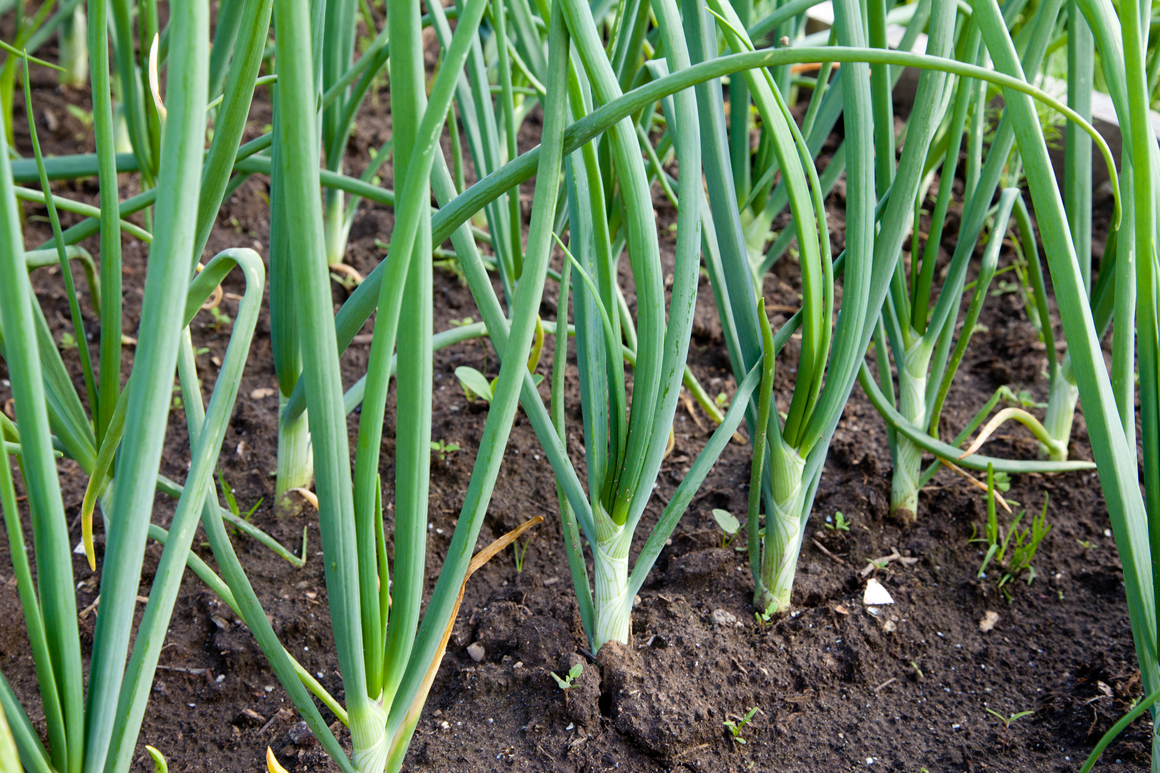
[request] Looking at this photo, is the tiny green sprout at pixel (481,383) farther from the camera than the surface at (739,657)? Write 1 for yes and 0 for no.
[reply] 1
[request] closer to camera: the surface at (1009,587) or the surface at (455,301)?
[reply] the surface at (1009,587)
[request] distance from camera to the small weed seedling at pixel (1026,547)?
[reply] 48.9cm
